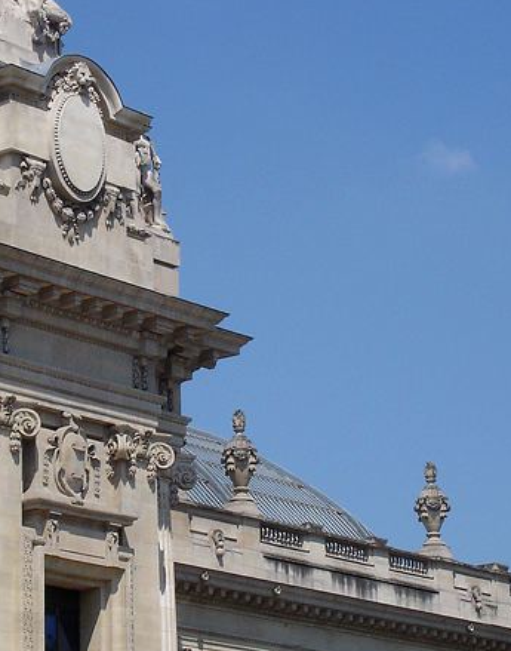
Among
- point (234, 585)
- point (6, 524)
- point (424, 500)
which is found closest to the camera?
point (6, 524)

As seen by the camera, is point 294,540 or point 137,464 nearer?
point 137,464

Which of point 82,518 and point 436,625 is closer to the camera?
point 82,518

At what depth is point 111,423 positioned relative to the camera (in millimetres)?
43960

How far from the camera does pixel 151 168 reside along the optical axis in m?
46.7

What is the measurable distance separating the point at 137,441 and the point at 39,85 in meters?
6.62

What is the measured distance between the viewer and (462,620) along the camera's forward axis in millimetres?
68563

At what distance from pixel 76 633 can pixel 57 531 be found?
2.36m

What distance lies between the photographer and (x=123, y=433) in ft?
145

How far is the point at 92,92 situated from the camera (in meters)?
45.1

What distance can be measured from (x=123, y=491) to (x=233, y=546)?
17.7 metres

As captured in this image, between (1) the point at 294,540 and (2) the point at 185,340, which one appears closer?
(2) the point at 185,340

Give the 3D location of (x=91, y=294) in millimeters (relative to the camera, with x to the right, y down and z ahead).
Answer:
(-2880, -546, 42990)

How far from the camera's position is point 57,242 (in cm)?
4331

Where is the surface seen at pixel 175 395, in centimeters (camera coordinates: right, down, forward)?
(-151, 132, 4643)

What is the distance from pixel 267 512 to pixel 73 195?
36.1 metres

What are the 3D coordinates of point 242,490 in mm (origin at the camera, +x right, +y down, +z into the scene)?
(-344, 4273, 63778)

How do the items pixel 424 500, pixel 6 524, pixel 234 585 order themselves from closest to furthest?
1. pixel 6 524
2. pixel 234 585
3. pixel 424 500

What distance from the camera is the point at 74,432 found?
43.1 metres

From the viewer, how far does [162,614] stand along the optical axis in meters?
45.3

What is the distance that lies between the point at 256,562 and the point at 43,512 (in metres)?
20.3

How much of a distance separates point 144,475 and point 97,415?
1.74m

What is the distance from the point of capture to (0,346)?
41930 millimetres
